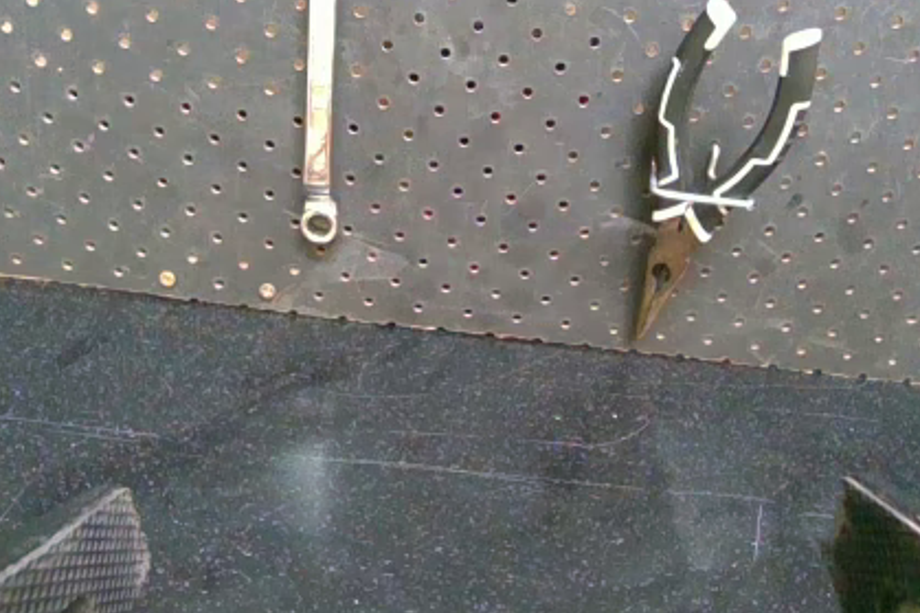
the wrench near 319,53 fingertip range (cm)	26.2
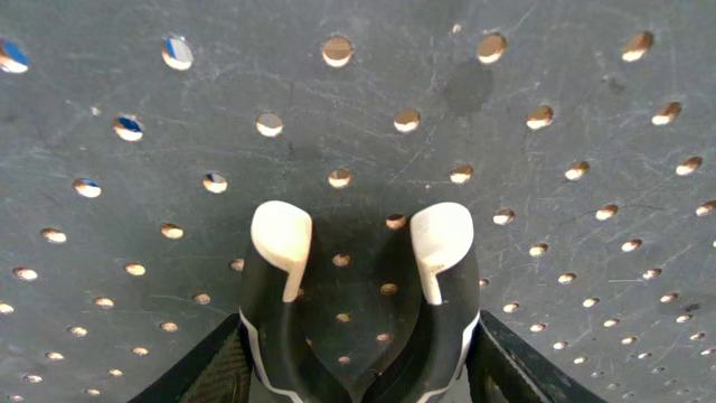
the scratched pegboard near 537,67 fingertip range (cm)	7.5
